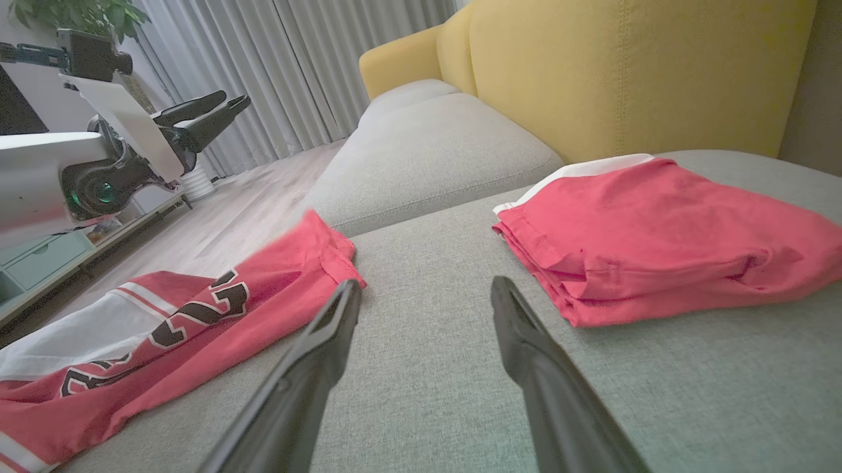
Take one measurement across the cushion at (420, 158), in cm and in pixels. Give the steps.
Physical size ≈ 48.1 cm
Opposite edges: (310, 190), (522, 129)
Apparent size = sqrt((522 - 310)^2 + (190 - 129)^2) = 221 px
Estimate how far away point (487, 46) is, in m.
1.059
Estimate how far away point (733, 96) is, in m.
0.445
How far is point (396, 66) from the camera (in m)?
2.446
